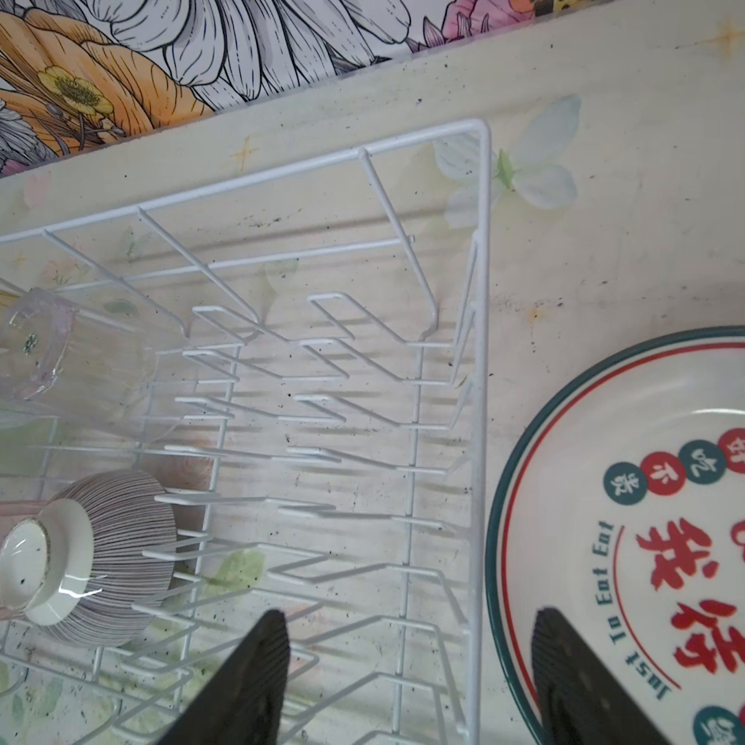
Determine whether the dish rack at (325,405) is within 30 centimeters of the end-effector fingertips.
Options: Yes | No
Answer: Yes
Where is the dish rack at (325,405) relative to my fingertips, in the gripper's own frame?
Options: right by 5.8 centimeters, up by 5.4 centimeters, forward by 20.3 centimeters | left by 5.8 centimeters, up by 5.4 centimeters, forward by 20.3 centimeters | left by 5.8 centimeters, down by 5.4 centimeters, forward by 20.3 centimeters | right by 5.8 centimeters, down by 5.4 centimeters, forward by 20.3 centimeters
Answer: left by 5.8 centimeters, down by 5.4 centimeters, forward by 20.3 centimeters
